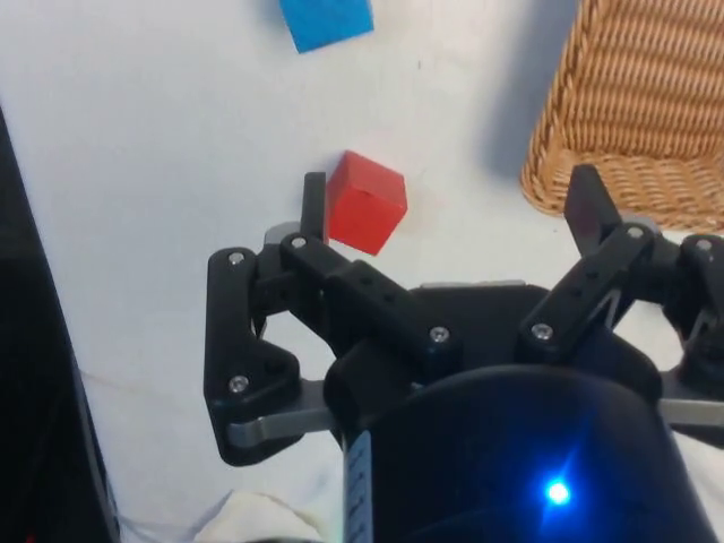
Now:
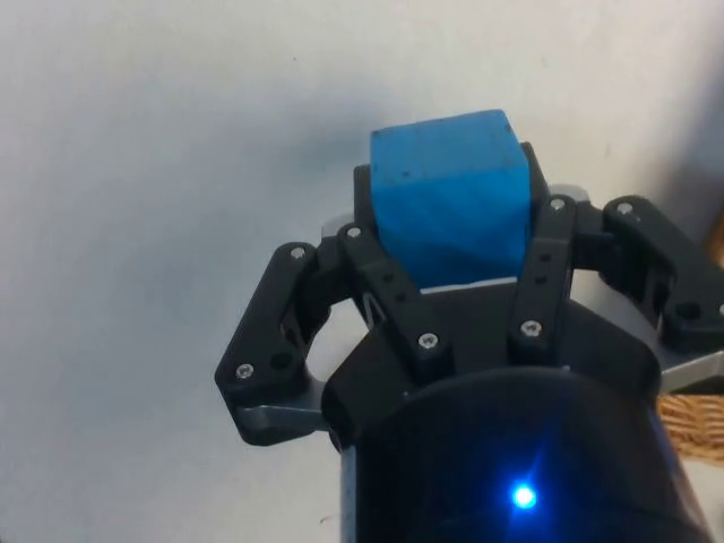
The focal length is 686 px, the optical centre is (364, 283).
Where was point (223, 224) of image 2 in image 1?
[203, 70]
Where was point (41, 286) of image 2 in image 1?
[78, 136]
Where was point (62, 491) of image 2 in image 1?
[118, 307]
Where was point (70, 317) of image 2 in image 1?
[103, 159]
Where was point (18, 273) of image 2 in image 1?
[60, 126]
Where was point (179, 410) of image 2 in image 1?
[195, 231]
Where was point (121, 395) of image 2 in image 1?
[150, 222]
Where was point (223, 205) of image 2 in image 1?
[201, 54]
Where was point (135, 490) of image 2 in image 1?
[172, 302]
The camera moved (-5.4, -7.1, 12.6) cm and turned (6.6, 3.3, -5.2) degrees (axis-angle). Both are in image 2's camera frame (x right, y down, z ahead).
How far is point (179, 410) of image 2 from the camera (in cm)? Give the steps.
Match in image 1: (195, 231)
Lens distortion: small
Without the rotation = (195, 231) rotated by (-6.6, -3.3, 5.2) degrees = (155, 293)
Parallax in y = 293 - 410 = -117 px
Pixels from centre = 293 - 283 = 10 px
Depth = (focal length × move down - pixels from centre × move ahead) / parallax = (686 × (-7.1) - 10 × 12.6) / (-117) = (-4870.6 - 126) / (-117) = -4996.6 / (-117) = 42.7 cm
